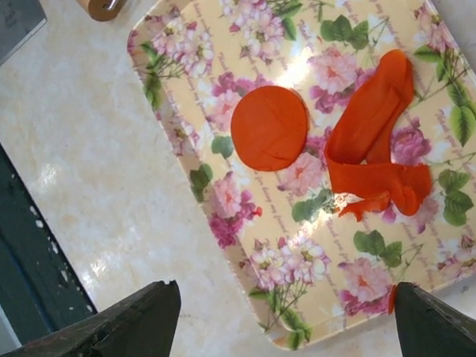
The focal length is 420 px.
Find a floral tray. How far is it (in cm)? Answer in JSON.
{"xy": [319, 264], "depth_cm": 31.2}
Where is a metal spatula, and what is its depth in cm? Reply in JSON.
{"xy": [3, 23], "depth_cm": 43.1}
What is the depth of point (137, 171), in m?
0.38
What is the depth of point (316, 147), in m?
0.30
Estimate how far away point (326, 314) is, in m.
0.32
